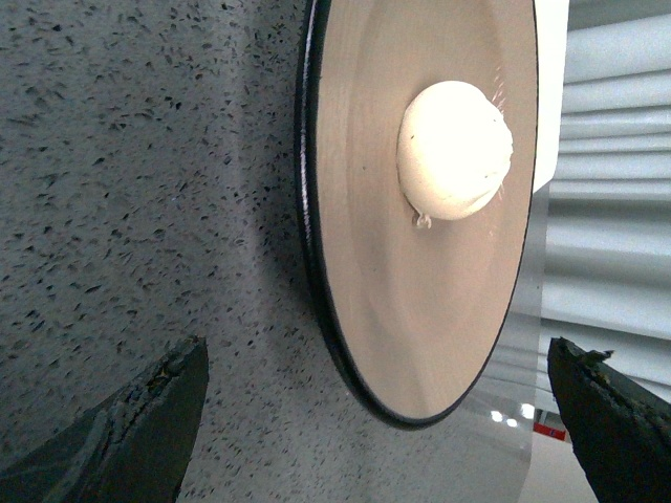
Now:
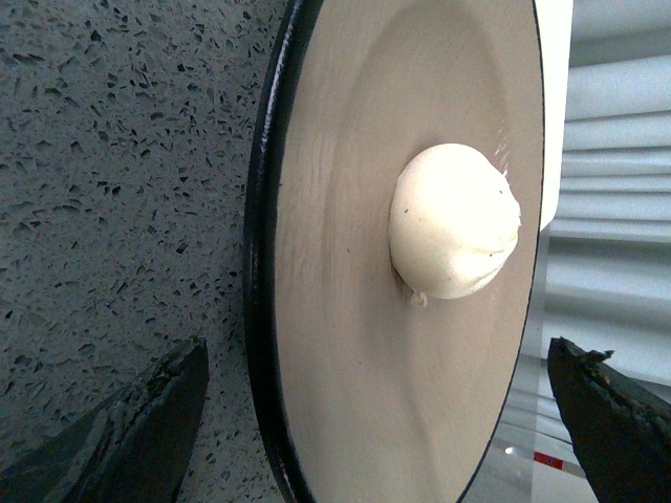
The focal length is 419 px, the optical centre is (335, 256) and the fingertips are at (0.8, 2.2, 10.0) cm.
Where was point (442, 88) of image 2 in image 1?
[443, 35]
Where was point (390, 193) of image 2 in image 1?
[398, 125]
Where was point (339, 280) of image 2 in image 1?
[356, 195]
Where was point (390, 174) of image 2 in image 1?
[398, 108]
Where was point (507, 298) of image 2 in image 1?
[504, 235]
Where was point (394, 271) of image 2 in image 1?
[402, 194]
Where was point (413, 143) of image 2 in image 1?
[418, 81]
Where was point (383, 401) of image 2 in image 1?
[392, 307]
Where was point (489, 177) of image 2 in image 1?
[483, 108]
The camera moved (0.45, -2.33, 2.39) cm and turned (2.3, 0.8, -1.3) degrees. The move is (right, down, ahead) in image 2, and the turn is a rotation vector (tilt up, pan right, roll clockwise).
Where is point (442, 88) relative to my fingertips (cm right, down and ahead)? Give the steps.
Match in image 1: (443, 35)
Lens distortion: small
Without the rotation = (443, 35) rotated by (-2.3, -0.8, 1.3) degrees = (439, 59)
Parallax in y = 59 - 88 = -29 px
Pixels from centre = 59 - 256 = -197 px
Depth = (focal length × move down - pixels from centre × move ahead) / parallax = (419 × (-2.33) - (-197) × 2.39) / (-29) = (-976.27 - (-470.83)) / (-29) = -505.44 / (-29) = 17.4 cm
Right of the camera = (x - centre x) × depth / focal length = (442 - 335) × 17.4 / 419 = 4.4 cm
Down from the camera = (y - centre y) × depth / focal length = (88 - 256) × 17.4 / 419 = -7.0 cm
From the fingertips = (right, down, depth) - fingertips = (4.4, -7.0, 17.4) - (0.8, 2.2, 10.0) = (3.6, -9.2, 7.4) cm
Would closing now pinch that exact spot? no
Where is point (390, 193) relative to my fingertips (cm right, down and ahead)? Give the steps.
Match in image 1: (398, 125)
Lens distortion: small
Without the rotation = (398, 125) rotated by (-2.3, -0.8, 1.3) degrees = (394, 145)
Parallax in y = 145 - 193 = -48 px
Pixels from centre = 145 - 256 = -111 px
Depth = (focal length × move down - pixels from centre × move ahead) / parallax = (419 × (-2.33) - (-111) × 2.39) / (-48) = (-976.27 - (-265.29)) / (-48) = -710.98 / (-48) = 14.8 cm
Right of the camera = (x - centre x) × depth / focal length = (390 - 335) × 14.8 / 419 = 1.9 cm
Down from the camera = (y - centre y) × depth / focal length = (193 - 256) × 14.8 / 419 = -2.2 cm
From the fingertips = (right, down, depth) - fingertips = (1.9, -2.2, 14.8) - (0.8, 2.2, 10.0) = (1.1, -4.4, 4.8) cm
Would closing now pinch that exact spot? no
